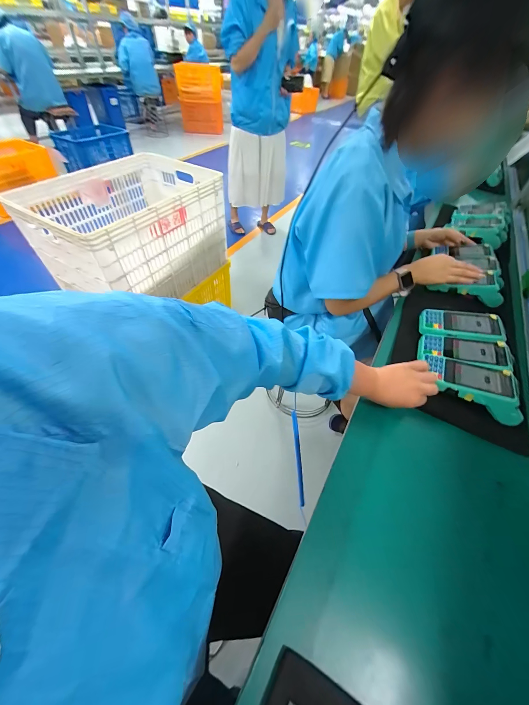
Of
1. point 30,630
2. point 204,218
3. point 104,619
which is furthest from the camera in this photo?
point 204,218

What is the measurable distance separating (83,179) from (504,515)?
1591mm

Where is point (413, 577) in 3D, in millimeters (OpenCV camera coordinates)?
(205, 310, 356)

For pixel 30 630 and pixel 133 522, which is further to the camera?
pixel 133 522

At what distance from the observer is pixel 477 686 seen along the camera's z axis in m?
0.283

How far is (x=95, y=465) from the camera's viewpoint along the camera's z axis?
0.151 m

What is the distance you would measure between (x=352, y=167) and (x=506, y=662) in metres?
0.760

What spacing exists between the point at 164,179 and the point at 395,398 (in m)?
1.415

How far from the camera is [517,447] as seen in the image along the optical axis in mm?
449

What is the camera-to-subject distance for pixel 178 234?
1031 millimetres

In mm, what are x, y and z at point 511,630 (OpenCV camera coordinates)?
(294, 331, 308)

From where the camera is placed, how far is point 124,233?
0.823 m

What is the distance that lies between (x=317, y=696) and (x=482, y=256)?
95.9 cm

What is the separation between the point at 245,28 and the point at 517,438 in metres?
2.112

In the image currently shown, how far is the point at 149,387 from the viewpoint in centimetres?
18.9

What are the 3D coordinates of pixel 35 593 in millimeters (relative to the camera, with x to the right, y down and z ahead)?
(-114, 120, 129)

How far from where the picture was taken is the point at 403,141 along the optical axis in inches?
21.94

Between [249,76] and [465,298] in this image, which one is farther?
[249,76]

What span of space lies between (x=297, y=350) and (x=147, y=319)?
9.08 inches

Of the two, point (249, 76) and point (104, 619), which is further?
point (249, 76)

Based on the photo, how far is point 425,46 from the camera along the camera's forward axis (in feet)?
1.339

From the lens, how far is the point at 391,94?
1.559ft

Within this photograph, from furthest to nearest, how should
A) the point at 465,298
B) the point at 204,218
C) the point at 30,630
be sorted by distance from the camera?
the point at 204,218 → the point at 465,298 → the point at 30,630
